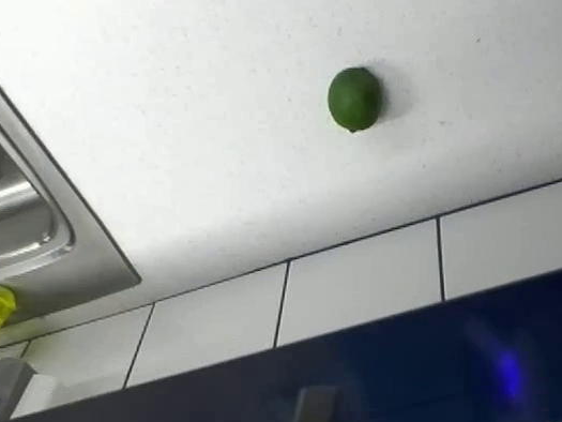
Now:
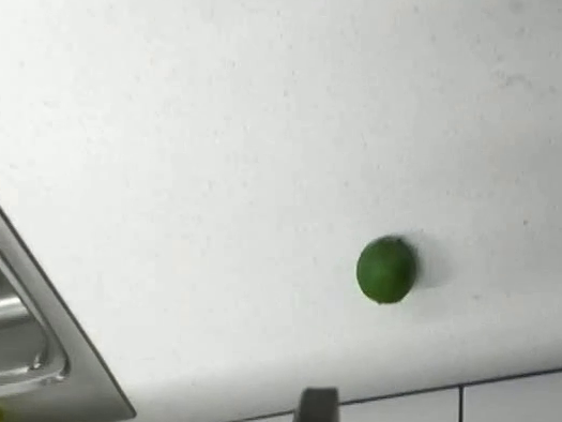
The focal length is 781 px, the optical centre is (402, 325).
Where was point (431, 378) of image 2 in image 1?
[409, 211]
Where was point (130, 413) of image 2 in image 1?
[135, 280]
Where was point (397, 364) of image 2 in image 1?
[377, 201]
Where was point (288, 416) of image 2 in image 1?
[282, 265]
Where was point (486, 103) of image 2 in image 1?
out of view
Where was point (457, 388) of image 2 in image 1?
[434, 219]
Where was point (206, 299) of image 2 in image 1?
[193, 153]
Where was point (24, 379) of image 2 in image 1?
[34, 255]
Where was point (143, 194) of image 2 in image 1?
[124, 49]
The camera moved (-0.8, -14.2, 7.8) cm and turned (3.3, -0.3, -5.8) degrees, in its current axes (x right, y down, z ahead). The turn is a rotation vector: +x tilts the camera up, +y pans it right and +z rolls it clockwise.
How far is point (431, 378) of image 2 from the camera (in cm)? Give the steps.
Same point in image 1: (409, 211)
Lens distortion: small
Corrected for the turn = (409, 211) rotated by (-3.3, 0.3, 5.8) degrees = (422, 258)
Shift in y = 258 − 378 = -120 px
Pixels from centre = 258 − 325 = -67 px
Depth = (focal length × move down − pixels from centre × move ahead) ÷ shift = (781 × (-14.2) − (-67) × 7.8) ÷ (-120) = (-11090.2 − (-522.6)) ÷ (-120) = -10567.6 ÷ (-120) = 88.1 cm
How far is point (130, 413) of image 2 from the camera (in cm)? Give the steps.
Same point in image 1: (135, 280)
Lens distortion: small
Corrected for the turn = (135, 280) rotated by (-3.3, 0.3, 5.8) degrees = (144, 299)
Shift in y = 299 − 413 = -114 px
Pixels from centre = 299 − 325 = -26 px
Depth = (focal length × move down − pixels from centre × move ahead) ÷ shift = (781 × (-14.2) − (-26) × 7.8) ÷ (-114) = (-11090.2 − (-202.8)) ÷ (-114) = -10887.4 ÷ (-114) = 95.5 cm
